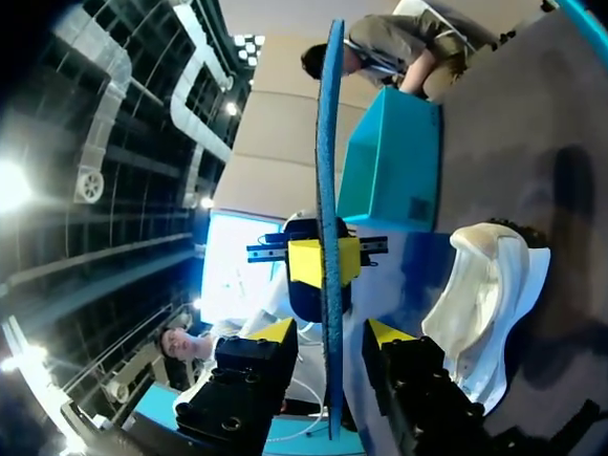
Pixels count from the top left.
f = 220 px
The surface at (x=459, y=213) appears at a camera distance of 1 foot.
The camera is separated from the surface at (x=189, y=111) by 13 feet.
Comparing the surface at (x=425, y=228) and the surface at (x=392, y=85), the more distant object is the surface at (x=392, y=85).
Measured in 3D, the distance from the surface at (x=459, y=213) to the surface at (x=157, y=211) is 18 feet.
